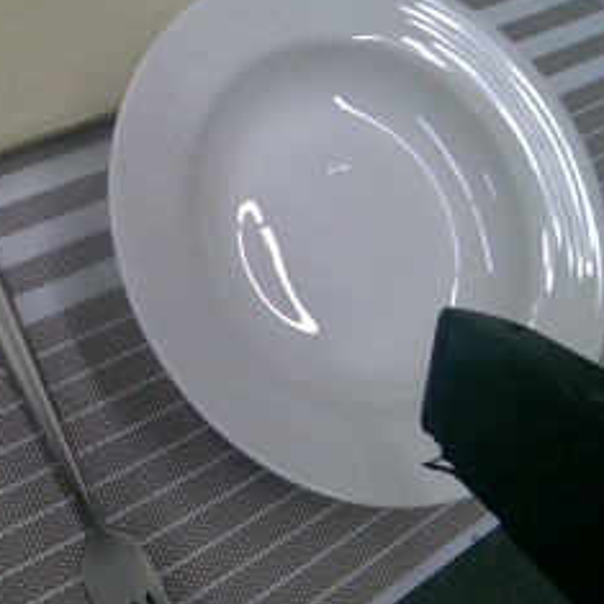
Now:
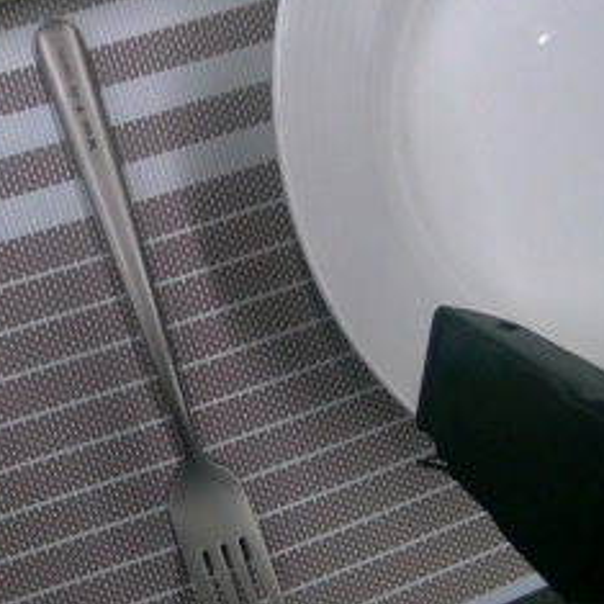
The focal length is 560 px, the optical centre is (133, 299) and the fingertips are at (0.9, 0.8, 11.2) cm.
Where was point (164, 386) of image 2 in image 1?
[65, 471]
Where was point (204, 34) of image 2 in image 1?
[66, 196]
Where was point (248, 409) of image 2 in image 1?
[138, 482]
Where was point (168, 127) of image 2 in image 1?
[46, 265]
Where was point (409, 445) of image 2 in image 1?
[274, 493]
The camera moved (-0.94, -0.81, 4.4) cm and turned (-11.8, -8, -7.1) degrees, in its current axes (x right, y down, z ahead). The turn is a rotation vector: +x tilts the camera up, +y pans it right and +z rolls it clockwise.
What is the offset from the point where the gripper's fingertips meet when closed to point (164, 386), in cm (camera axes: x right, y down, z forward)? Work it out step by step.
In image 1: (65, 471)
Lens distortion: small
With the camera's turn undone = (65, 471) rotated by (11.8, 8, 7.1) degrees = (132, 345)
Parallax in y = 345 − 386 = -41 px
Pixels from centre = 345 − 299 = 46 px
Depth = (focal length × move down − pixels from centre × move ahead) ÷ parallax = (560 × (-0.81) − 46 × 4.4) ÷ (-41) = (-453.6 − 202.4) ÷ (-41) = -656 ÷ (-41) = 16.0 cm
Right of the camera = (x − centre x) × depth ÷ focal length = (164 − 133) × 16.0 ÷ 560 = 0.9 cm
Down from the camera = (y − centre y) × depth ÷ focal length = (386 − 299) × 16.0 ÷ 560 = 2.5 cm
From the fingertips = (right, down, depth) − fingertips = (0.9, 2.5, 16.0) − (0.9, 0.8, 11.2) = (0.0, 1.7, 4.8) cm
Would the fingertips close on that exact spot? no
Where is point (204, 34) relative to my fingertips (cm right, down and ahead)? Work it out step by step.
In image 1: (66, 196)
Lens distortion: small
With the camera's turn undone = (66, 196) rotated by (11.8, 8, 7.1) degrees = (164, 68)
Parallax in x = 164 − 204 = -40 px
Pixels from centre = 164 − 133 = 31 px
Depth = (focal length × move right − pixels from centre × move ahead) ÷ parallax = (560 × (-0.94) − 31 × 4.4) ÷ (-40) = (-526.4 − 136.4) ÷ (-40) = -662.8 ÷ (-40) = 16.6 cm
Right of the camera = (x − centre x) × depth ÷ focal length = (204 − 133) × 16.6 ÷ 560 = 2.1 cm
Down from the camera = (y − centre y) × depth ÷ focal length = (34 − 299) × 16.6 ÷ 560 = -7.9 cm
From the fingertips = (right, down, depth) − fingertips = (2.1, -7.9, 16.6) − (0.9, 0.8, 11.2) = (1.2, -8.7, 5.4) cm
Would the fingertips close on that exact spot? no
